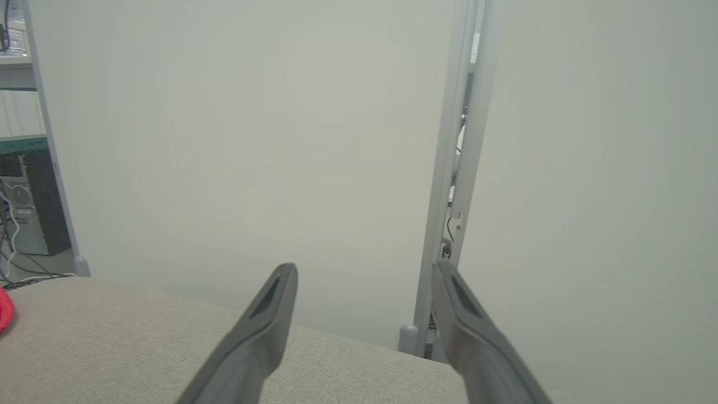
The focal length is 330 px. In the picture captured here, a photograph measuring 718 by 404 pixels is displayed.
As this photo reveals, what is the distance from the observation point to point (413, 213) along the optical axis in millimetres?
641

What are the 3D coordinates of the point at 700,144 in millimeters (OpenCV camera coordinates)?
(506, -87, 484)

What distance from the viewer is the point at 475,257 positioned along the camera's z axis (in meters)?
0.619

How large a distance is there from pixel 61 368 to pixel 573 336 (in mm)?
760

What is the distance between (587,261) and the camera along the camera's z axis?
553mm

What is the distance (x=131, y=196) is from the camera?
854mm

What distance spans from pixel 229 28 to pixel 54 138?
604 millimetres

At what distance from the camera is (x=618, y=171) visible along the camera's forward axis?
20.75 inches

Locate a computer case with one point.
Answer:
(23, 203)

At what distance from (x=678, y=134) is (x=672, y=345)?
34.7 cm

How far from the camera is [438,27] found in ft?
1.922

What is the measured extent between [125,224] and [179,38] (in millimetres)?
487

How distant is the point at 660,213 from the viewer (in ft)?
1.673

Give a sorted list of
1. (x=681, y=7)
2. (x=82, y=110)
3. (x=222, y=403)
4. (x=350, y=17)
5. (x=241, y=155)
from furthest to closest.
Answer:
(x=82, y=110) > (x=241, y=155) > (x=350, y=17) > (x=681, y=7) > (x=222, y=403)

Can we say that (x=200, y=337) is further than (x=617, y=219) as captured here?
No

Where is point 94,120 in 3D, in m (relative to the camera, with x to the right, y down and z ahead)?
(-0.659, -0.203, 0.850)

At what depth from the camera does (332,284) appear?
0.710m

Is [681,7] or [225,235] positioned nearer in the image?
[681,7]
